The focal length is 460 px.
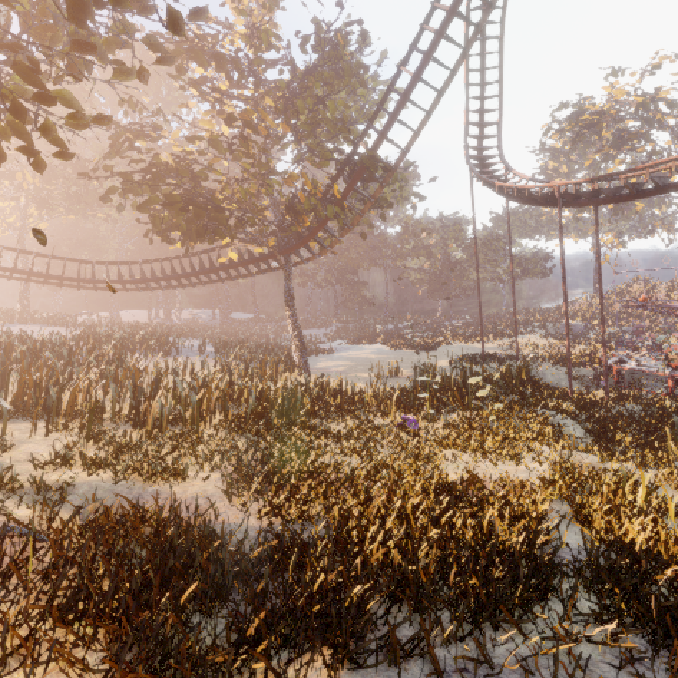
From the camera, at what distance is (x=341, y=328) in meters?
64.7

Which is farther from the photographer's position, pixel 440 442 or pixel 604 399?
pixel 604 399

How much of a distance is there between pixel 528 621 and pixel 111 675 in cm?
362

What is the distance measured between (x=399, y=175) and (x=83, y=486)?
1941cm

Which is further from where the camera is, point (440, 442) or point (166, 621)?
point (440, 442)

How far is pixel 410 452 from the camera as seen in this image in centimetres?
1189

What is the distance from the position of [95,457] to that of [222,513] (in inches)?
123

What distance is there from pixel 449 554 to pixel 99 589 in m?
3.98

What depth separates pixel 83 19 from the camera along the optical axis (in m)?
5.77

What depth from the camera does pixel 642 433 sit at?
643 inches

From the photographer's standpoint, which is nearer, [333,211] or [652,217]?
[333,211]

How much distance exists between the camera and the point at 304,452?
1070cm

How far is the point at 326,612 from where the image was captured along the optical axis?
15.0ft

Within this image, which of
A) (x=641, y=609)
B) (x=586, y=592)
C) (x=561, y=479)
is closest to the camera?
(x=641, y=609)

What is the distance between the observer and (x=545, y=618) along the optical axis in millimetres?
4518

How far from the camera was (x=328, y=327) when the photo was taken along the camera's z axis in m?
77.3

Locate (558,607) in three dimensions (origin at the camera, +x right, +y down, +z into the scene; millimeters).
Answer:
(2379, 2873, 4996)

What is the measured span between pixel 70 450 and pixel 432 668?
835 cm

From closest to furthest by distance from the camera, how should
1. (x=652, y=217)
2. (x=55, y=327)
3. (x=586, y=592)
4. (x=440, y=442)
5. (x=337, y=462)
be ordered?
(x=586, y=592) → (x=337, y=462) → (x=440, y=442) → (x=55, y=327) → (x=652, y=217)

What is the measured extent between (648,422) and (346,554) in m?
16.1

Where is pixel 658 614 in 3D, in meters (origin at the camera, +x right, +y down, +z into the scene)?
(3.22, 2.74, 4.60)

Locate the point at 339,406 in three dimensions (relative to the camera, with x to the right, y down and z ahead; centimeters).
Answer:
(5, 243, 1710)

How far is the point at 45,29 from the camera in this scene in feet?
27.9
